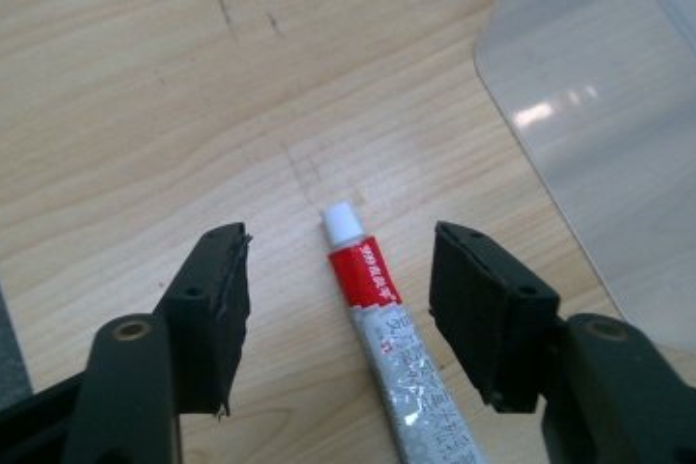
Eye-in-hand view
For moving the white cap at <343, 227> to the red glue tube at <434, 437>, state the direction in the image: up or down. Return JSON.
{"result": "down"}

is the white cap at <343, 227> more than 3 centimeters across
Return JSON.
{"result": false}

